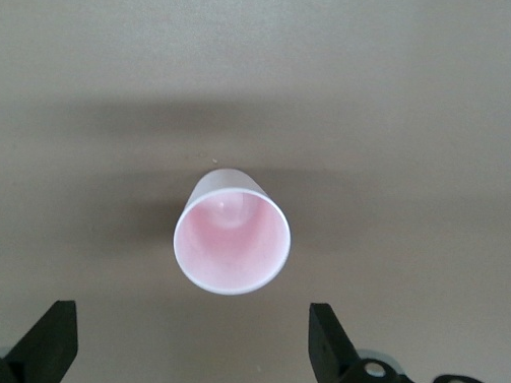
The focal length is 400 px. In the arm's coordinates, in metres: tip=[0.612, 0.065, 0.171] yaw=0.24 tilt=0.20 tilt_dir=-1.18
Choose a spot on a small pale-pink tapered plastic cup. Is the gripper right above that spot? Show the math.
Small pale-pink tapered plastic cup: at (233, 234)
Going straight down, the gripper lands at: (200, 185)
Gap right in the image: about 0.026 m
Gap up in the image: about -0.049 m
Image right, in the arm's axes = (cos(yaw), sin(yaw)) = (cos(0.24), sin(0.24)) = (0.971, 0.238)
Image up, in the arm's axes = (-sin(yaw), cos(yaw)) = (-0.238, 0.971)
Move = gap right * image right + gap up * image up = 0.026 * (0.971, 0.238) + (-0.049) * (-0.238, 0.971) = (0.037, -0.041) m
New position = tip + move = (0.612, 0.065) + (0.037, -0.041) = (0.649, 0.024) m
Distance to move = sqrt(0.037^2 + (-0.041)^2) = 0.055 m
Lined up (within 0.02 m)? 0.055 >= 0.02, so no
